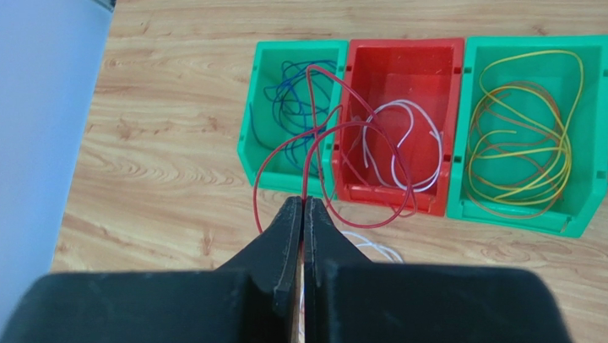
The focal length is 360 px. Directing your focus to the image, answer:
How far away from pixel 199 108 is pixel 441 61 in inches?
14.25

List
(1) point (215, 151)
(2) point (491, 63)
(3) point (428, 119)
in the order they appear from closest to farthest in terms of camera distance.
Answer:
1. (2) point (491, 63)
2. (3) point (428, 119)
3. (1) point (215, 151)

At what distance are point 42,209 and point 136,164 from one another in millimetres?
232

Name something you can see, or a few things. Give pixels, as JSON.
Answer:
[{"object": "white cable", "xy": [407, 119]}, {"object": "red cable", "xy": [255, 199]}]

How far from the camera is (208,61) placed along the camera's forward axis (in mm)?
579

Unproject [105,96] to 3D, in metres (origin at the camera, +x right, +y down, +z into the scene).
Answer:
(-0.365, -0.137, 0.658)

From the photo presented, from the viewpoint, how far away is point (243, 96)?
54.3 cm

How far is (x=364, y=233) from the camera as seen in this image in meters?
0.45

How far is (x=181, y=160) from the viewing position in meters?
0.57

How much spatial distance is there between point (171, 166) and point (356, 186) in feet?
1.04

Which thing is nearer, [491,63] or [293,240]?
[293,240]

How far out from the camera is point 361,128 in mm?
457

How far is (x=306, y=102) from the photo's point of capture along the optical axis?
19.64 inches

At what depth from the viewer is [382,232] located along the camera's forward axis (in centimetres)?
44.1

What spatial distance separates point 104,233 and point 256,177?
1.087 feet

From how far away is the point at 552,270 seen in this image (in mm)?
372

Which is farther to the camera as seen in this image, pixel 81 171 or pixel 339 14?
pixel 81 171

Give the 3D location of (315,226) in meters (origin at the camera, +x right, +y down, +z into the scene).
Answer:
(0.003, 0.016, 0.109)
